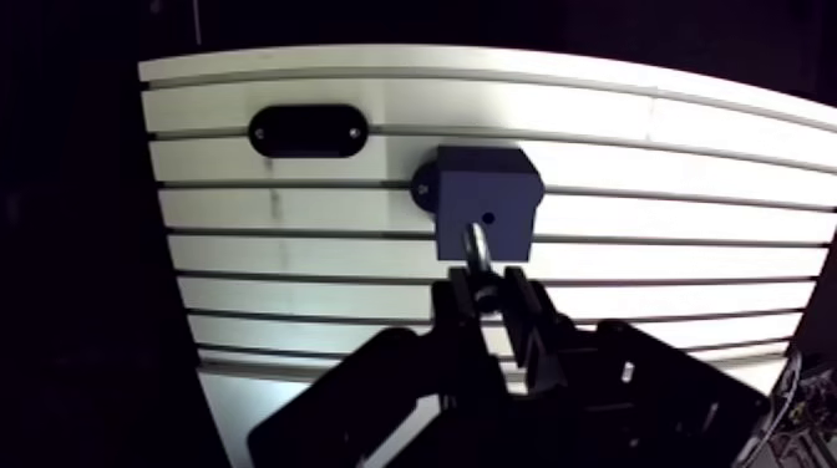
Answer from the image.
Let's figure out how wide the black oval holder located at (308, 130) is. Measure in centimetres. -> 4.5 centimetres.
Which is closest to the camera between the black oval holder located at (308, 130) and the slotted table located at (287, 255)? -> The black oval holder.
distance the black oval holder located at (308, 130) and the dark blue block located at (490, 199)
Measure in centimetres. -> 16.2 centimetres.
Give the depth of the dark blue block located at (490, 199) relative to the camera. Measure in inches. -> 13.8 inches.
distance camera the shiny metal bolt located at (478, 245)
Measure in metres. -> 0.194 metres.
